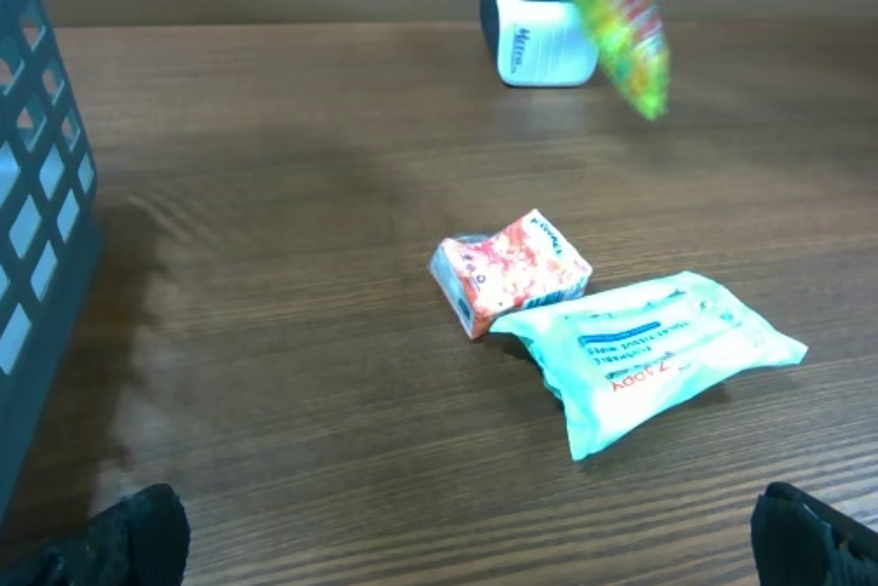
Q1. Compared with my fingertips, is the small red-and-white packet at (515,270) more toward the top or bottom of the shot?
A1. top

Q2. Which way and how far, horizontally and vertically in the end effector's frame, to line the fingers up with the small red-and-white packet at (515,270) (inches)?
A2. right: 0.8 in; down: 1.4 in

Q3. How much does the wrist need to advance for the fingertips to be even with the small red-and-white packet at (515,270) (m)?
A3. 0.197 m

